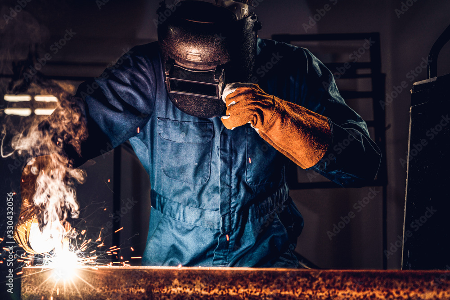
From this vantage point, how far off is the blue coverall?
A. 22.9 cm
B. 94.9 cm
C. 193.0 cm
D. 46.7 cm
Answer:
B.
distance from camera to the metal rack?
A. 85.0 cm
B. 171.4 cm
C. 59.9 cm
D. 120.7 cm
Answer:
B.
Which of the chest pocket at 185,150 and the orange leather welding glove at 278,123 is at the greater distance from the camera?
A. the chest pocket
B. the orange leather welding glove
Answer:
A.
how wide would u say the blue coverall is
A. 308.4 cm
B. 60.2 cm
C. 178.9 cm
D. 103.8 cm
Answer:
B.
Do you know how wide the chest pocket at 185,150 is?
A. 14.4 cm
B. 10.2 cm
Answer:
A.
